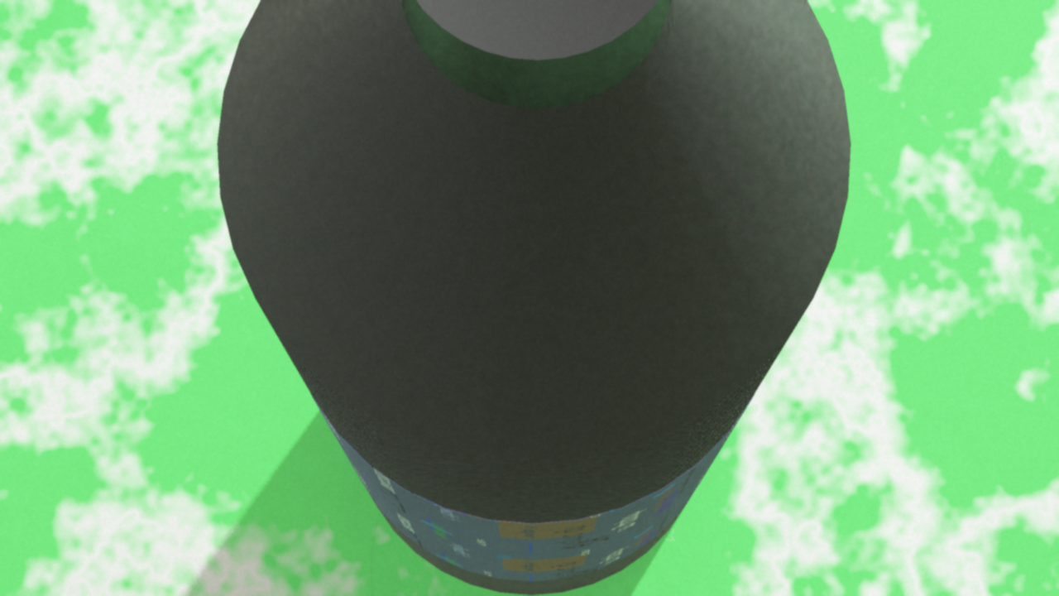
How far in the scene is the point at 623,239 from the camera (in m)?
0.249

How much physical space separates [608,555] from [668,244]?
0.198m

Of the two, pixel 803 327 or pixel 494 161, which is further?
pixel 803 327

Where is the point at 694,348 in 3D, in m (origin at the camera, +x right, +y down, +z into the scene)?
(0.021, 0.007, 0.271)

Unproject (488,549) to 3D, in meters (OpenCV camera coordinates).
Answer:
(-0.008, 0.049, 0.405)

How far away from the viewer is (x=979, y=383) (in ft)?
1.699

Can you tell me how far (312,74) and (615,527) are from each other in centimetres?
15.1

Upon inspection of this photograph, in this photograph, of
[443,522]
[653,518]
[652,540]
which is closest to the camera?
[443,522]

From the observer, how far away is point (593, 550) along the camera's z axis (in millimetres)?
417

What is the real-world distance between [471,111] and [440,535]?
0.637 feet

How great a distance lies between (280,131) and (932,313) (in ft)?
0.944

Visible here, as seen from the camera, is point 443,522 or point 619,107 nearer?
point 619,107

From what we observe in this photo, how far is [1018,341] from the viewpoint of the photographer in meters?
0.520

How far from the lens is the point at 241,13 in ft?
1.768

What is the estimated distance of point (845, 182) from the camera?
28.6 centimetres

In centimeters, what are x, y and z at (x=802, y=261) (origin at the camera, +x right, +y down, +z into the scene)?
(3.6, -0.5, 27.8)

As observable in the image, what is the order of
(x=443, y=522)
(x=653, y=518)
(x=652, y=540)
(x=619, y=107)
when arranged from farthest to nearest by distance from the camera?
(x=652, y=540) > (x=653, y=518) > (x=443, y=522) > (x=619, y=107)

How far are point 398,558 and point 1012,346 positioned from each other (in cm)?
16.1

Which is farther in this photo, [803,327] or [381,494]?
[803,327]

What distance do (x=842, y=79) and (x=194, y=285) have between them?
17.3cm

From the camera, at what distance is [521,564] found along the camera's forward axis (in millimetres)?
430

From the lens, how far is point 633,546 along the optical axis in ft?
1.476

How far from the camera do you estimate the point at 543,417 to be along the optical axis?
27.3 centimetres
